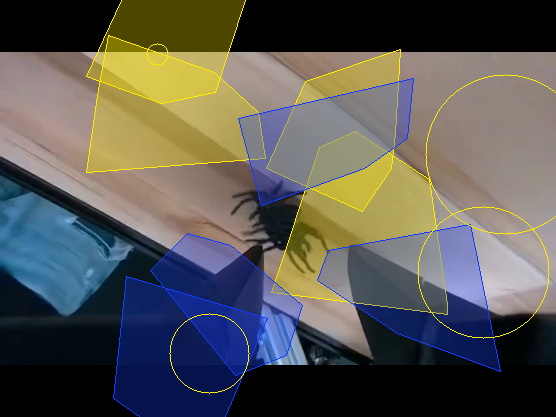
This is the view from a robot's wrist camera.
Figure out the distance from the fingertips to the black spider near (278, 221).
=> 0.7 in
